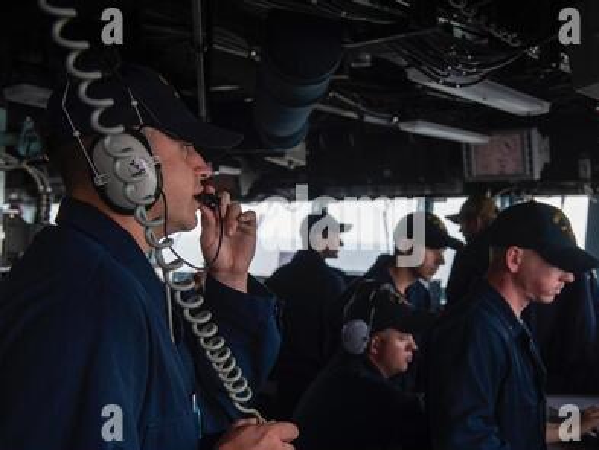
Of the headset with microphone near (131, 165) and the fluorescent light fixture near (488, 95), the one with the larger depth is the fluorescent light fixture.
The direct distance between the fluorescent light fixture near (488, 95) and the black ball cap near (125, 113) works out to 1.27m.
The image puts the black ball cap near (125, 113) at a depth of 1.47m.
The distance between the lens and pixel (313, 28) is 1.96m.
Between pixel (445, 366) and pixel (41, 403), the greater distance from the camera belongs to pixel (445, 366).
Measured from the camera, pixel (86, 162) is 1.47m away.
The headset with microphone near (131, 165) and pixel (41, 403) sit about 0.37m from each other.
Taking depth into account, pixel (86, 162) and pixel (313, 28) are 0.67m apart.
